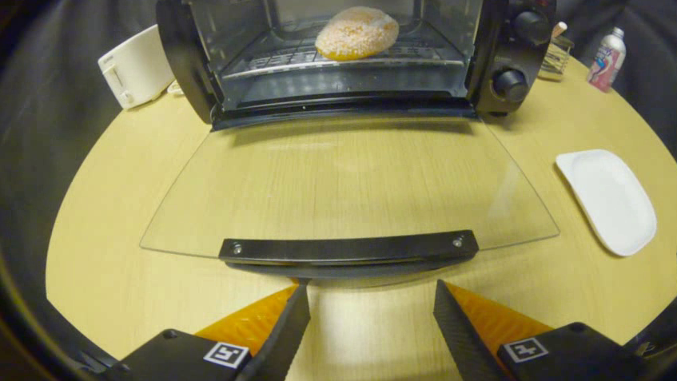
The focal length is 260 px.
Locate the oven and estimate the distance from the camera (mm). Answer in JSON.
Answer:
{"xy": [508, 50], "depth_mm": 156}

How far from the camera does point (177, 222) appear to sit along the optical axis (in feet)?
0.716

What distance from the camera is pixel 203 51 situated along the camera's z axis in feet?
0.596

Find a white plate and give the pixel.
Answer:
(608,200)

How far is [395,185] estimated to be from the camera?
0.209 meters

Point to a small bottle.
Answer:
(608,58)

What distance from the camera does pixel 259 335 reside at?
0.293ft

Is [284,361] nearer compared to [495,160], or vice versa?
[284,361]

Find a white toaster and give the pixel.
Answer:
(133, 70)

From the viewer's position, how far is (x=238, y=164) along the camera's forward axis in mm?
245

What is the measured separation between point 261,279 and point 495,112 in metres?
0.294

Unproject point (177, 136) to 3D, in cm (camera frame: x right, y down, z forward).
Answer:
(-21.4, -7.8, 29.2)

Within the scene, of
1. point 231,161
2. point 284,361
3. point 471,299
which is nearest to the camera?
point 284,361

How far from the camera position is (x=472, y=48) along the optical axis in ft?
0.565

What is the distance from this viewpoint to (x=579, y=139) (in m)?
0.222

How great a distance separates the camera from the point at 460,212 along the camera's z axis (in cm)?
18.8

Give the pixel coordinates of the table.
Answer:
[121, 210]

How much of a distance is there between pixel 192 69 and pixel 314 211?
185 mm

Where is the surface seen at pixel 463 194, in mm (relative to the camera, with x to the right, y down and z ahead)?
(102, 4, 197)

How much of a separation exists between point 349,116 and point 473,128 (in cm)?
13.0

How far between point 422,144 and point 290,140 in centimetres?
12.8

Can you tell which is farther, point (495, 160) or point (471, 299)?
point (495, 160)
